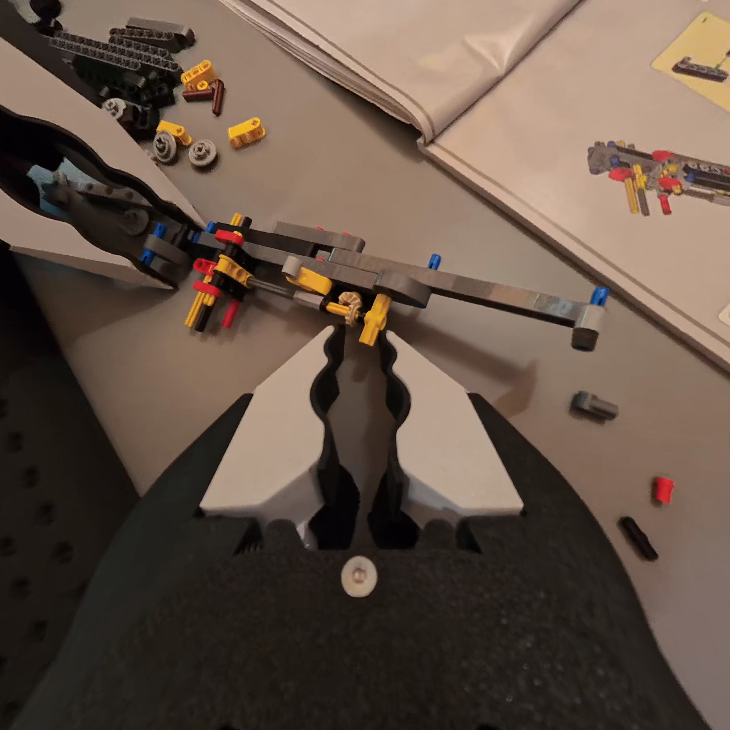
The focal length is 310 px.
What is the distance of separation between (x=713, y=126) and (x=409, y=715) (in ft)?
0.869

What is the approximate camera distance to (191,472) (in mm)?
71

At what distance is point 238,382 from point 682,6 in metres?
0.322

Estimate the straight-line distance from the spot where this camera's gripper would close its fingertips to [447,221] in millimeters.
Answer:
82

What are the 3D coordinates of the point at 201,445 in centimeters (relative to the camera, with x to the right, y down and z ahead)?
(-4.2, 2.1, 7.8)

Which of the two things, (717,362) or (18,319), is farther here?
(18,319)

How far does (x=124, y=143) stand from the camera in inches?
5.97

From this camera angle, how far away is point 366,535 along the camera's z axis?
0.480ft

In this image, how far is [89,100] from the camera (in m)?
0.141

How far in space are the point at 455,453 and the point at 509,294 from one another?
0.074 m

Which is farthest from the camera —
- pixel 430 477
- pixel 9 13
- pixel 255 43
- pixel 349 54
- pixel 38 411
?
pixel 255 43

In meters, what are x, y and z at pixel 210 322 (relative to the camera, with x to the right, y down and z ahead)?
(-0.090, -0.025, 0.179)

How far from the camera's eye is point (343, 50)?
18.8 cm

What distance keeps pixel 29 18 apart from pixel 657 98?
0.461 m

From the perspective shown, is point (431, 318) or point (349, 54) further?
point (349, 54)

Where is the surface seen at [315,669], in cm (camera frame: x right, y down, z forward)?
(-0.7, 4.0, 4.1)

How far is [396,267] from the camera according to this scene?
0.448ft

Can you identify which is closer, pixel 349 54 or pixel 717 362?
pixel 717 362

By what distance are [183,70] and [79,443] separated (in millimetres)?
252

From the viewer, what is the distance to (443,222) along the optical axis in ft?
0.561

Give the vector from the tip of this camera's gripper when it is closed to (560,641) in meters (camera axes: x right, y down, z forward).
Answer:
(0.028, 0.054, -0.109)

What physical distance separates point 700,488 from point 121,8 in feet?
1.582

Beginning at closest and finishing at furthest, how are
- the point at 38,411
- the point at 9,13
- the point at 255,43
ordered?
the point at 9,13 < the point at 38,411 < the point at 255,43

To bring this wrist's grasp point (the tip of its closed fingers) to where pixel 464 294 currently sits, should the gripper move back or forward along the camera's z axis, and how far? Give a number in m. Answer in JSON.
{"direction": "back", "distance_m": 0.028}

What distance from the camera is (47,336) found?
18.6 cm

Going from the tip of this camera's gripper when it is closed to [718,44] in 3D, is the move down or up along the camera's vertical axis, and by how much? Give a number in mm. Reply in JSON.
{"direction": "up", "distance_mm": 155}

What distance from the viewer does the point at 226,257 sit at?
5.89 inches
